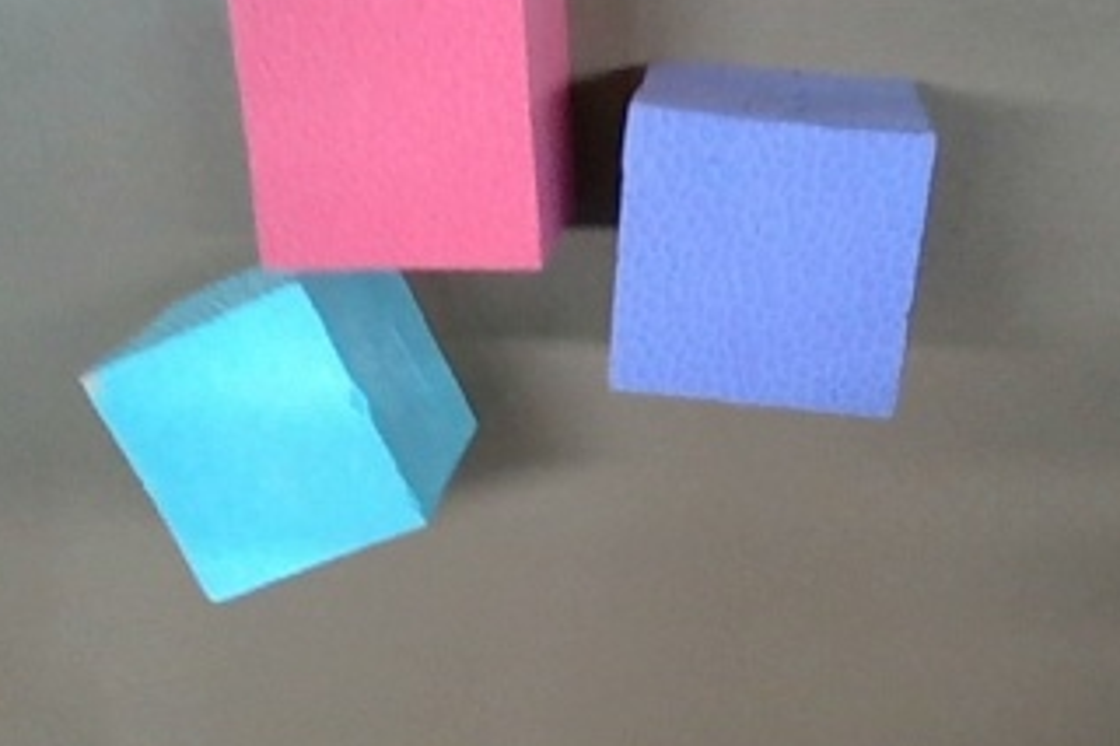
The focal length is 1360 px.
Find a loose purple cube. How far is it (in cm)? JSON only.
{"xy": [775, 236], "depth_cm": 26.8}
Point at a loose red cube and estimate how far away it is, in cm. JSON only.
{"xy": [393, 113], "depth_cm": 27.0}
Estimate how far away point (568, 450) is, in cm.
35.8
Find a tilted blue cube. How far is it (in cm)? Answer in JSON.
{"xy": [281, 429], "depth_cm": 29.9}
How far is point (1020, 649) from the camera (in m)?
0.363
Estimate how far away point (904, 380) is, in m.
0.339
